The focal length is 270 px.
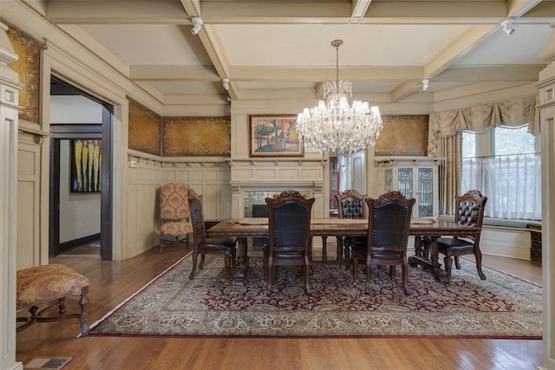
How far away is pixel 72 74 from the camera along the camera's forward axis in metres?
3.20

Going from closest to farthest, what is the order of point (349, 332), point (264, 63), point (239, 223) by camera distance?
point (349, 332) < point (239, 223) < point (264, 63)

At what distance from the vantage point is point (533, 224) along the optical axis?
417 cm

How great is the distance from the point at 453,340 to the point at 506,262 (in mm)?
2969

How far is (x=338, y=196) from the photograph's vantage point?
4.18 metres

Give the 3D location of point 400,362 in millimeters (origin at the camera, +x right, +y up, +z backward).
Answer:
(808, -1171, -1768)

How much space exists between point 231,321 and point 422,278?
2477 millimetres

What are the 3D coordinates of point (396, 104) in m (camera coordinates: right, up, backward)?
(2.48, 1.68, -5.59)

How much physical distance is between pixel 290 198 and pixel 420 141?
418 centimetres

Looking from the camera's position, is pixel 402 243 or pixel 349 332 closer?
pixel 349 332

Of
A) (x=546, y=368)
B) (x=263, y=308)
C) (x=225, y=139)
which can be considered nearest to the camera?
(x=546, y=368)

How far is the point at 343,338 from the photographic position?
2.04 meters

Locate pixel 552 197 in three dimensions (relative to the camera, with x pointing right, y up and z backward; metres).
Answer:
(1.53, -0.07, -1.50)

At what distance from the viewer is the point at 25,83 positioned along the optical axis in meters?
2.55

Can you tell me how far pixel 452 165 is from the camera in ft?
17.1

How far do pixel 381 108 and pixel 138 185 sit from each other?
4.99 metres

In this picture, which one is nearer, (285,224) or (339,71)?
(285,224)

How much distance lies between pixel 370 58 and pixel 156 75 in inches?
131

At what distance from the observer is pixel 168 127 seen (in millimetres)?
5789

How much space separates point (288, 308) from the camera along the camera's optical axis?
2.52 meters

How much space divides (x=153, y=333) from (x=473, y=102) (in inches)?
240

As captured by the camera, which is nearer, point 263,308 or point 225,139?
point 263,308

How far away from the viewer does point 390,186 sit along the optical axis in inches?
212
